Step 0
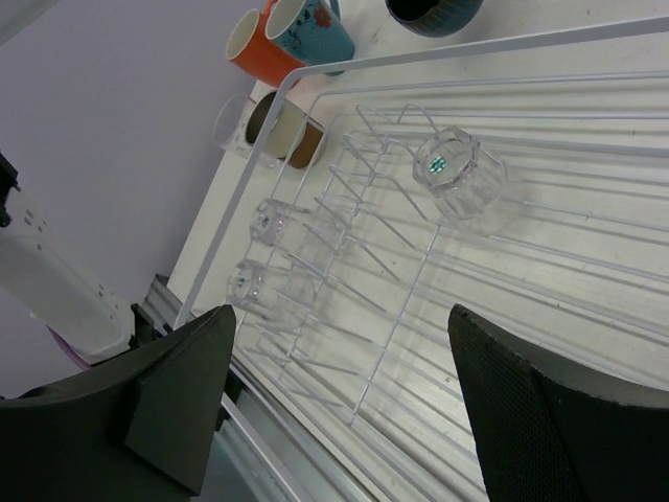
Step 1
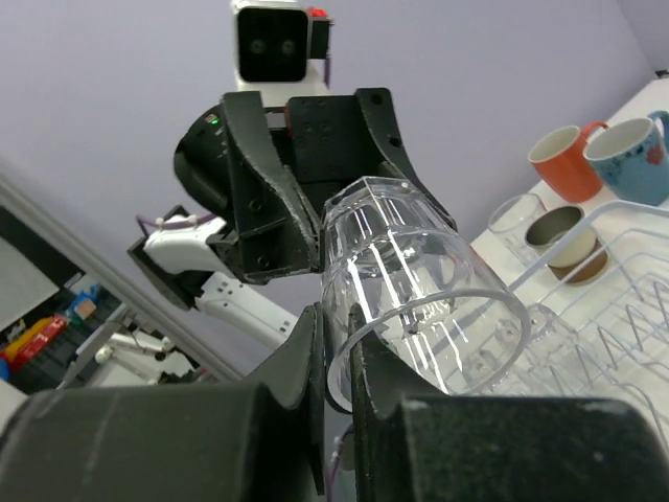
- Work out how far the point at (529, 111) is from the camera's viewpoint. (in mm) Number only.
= 783
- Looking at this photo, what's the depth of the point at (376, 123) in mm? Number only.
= 229
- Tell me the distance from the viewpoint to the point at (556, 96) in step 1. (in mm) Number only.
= 781
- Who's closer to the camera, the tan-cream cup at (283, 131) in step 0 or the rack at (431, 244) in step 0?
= rack
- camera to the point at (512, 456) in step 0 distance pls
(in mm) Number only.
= 92
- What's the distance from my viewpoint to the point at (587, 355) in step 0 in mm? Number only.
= 263
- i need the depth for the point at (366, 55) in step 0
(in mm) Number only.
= 539
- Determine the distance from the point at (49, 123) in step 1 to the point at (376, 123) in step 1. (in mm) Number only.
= 691
